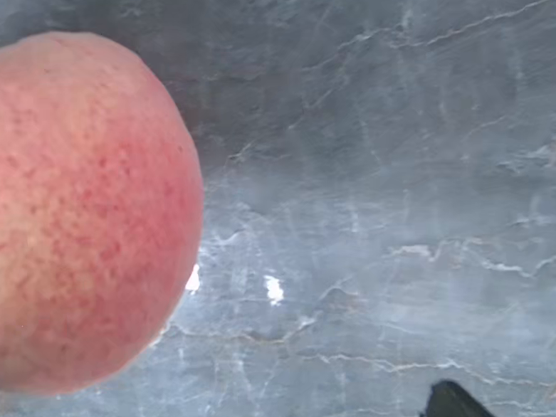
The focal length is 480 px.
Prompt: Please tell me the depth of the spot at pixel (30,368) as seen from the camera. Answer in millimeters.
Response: Maybe 87 mm.

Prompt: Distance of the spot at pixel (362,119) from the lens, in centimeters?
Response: Maybe 16 cm.

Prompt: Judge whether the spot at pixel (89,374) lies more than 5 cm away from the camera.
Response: yes

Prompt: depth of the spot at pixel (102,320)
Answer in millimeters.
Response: That's 90 mm.

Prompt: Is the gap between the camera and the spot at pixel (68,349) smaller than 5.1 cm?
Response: no

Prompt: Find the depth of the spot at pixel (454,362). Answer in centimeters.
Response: 19 cm, roughly.

